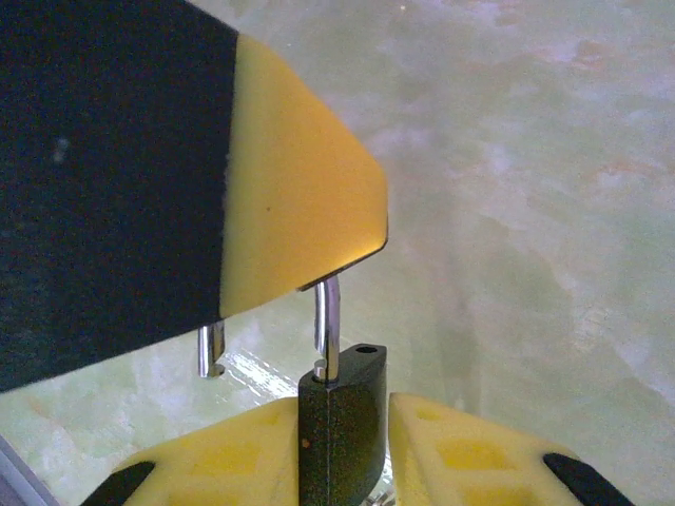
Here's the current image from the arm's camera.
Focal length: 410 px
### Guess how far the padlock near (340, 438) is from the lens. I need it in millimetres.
79 mm.

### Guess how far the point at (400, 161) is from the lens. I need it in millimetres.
146 mm.

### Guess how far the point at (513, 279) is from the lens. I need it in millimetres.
128 mm.

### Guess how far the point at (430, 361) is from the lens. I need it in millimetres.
134 mm.

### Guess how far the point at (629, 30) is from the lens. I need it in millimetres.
125 mm.

